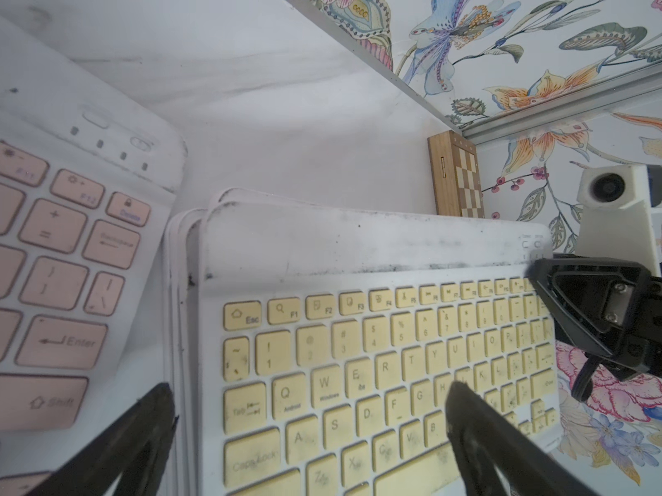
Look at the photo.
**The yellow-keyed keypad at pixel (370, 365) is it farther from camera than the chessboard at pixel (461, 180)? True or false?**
False.

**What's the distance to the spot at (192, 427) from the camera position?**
Maybe 0.104 m.

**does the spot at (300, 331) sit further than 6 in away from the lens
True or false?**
False.

